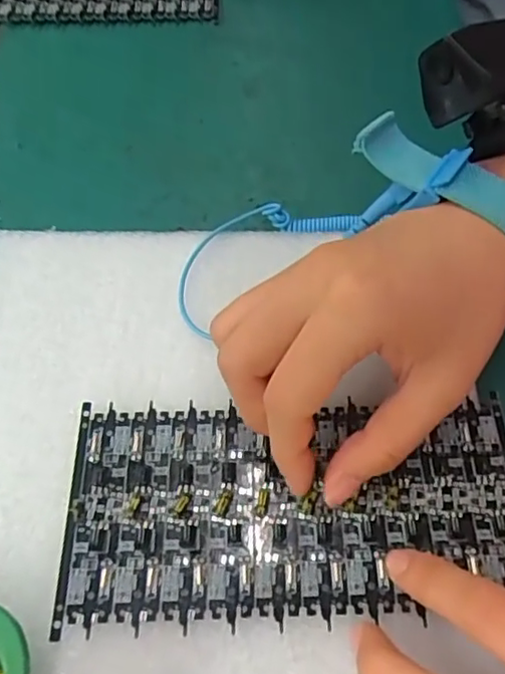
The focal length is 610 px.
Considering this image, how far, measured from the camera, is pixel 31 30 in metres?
0.40

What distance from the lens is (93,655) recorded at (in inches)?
8.07

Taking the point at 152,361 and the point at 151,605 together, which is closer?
the point at 151,605

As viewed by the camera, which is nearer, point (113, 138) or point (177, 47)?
point (113, 138)

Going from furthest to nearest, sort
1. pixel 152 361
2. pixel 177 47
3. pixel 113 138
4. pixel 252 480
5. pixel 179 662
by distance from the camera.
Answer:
pixel 177 47, pixel 113 138, pixel 152 361, pixel 252 480, pixel 179 662

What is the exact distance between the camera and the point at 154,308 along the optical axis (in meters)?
0.28

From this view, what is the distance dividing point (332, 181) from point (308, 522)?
187mm

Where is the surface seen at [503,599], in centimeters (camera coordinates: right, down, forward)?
(7.3, 7.6, 17.9)

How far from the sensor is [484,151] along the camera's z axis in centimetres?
23.1

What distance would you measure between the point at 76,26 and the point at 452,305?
1.078 ft

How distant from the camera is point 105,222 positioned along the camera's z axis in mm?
315

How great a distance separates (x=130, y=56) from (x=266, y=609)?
0.32 metres

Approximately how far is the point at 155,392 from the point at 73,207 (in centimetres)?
12.4

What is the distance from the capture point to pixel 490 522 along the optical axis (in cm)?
22.1

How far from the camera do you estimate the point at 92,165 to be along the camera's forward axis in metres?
0.33

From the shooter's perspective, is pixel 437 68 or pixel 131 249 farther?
pixel 131 249

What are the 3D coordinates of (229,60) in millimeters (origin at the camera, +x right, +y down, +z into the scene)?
(-15, -175, 381)

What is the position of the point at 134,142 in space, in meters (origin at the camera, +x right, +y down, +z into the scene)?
(-0.067, -0.110, 0.344)

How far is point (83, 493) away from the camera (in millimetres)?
230

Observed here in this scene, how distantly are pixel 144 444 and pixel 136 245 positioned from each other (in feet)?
0.34

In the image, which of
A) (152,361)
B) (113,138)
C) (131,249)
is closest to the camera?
(152,361)

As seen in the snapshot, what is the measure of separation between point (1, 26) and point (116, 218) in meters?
0.19

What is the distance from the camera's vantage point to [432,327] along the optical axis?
7.69 inches
